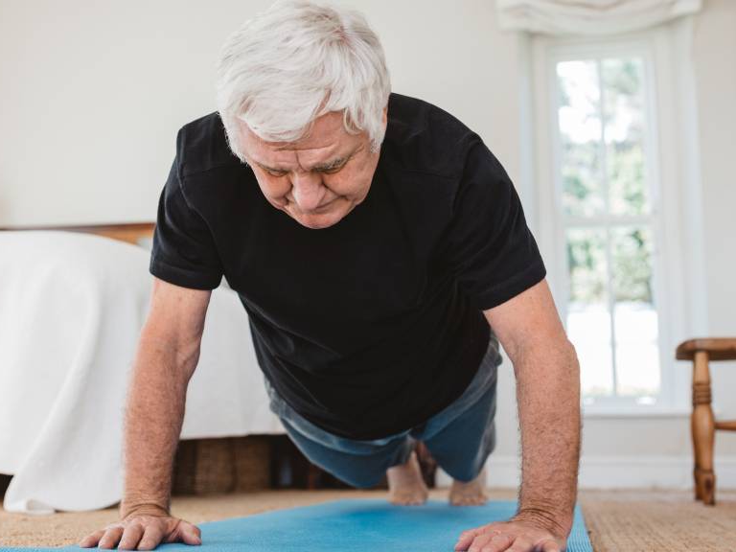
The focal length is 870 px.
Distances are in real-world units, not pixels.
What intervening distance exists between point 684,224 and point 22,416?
306 cm

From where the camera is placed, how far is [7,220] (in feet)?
14.9

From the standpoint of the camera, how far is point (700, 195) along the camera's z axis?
3.83 metres

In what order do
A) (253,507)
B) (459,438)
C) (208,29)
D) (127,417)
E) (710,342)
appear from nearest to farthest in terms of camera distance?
(127,417), (459,438), (253,507), (710,342), (208,29)

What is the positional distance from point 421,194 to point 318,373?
1.29ft

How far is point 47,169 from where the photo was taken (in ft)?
15.0

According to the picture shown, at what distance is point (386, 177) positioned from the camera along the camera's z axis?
1.16 meters

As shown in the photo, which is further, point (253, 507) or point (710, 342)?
point (710, 342)

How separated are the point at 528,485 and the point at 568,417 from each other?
101 mm

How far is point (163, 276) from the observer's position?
1220mm

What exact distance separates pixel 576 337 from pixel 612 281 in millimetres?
304

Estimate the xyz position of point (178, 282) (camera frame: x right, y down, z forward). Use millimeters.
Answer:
(-265, 9, 1214)

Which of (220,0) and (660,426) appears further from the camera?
(220,0)

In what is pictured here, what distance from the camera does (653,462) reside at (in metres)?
3.71

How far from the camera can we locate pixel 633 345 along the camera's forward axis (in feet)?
13.1

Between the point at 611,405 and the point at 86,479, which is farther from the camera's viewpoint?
the point at 611,405

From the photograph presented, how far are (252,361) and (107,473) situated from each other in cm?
87

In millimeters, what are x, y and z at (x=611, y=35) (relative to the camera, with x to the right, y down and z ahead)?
(1135, -1120, 4139)

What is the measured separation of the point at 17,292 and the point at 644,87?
10.3ft

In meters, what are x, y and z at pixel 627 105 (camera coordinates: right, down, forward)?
(1.21, -0.80, 4.16)

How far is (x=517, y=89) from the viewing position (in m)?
4.03

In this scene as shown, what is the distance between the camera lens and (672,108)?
13.3 ft

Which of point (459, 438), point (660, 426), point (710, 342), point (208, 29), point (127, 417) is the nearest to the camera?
point (127, 417)
